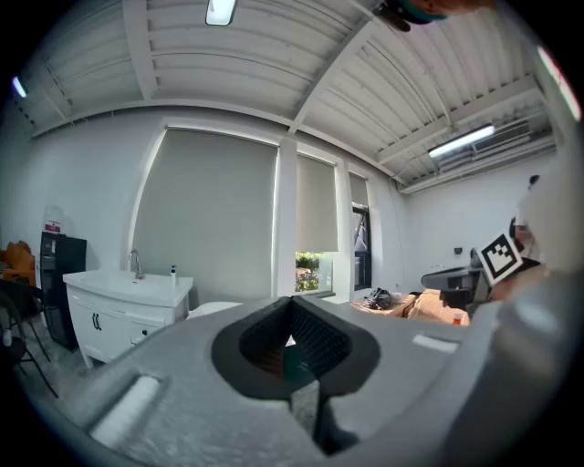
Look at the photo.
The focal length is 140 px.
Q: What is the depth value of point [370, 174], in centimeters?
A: 238.7 centimeters
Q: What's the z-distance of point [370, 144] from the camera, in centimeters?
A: 199.6 centimeters
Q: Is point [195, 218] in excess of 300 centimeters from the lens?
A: no
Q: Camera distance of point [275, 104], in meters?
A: 1.386 meters
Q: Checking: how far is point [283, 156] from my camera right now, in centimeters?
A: 161.9 centimeters
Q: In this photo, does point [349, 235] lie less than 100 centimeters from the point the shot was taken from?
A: no
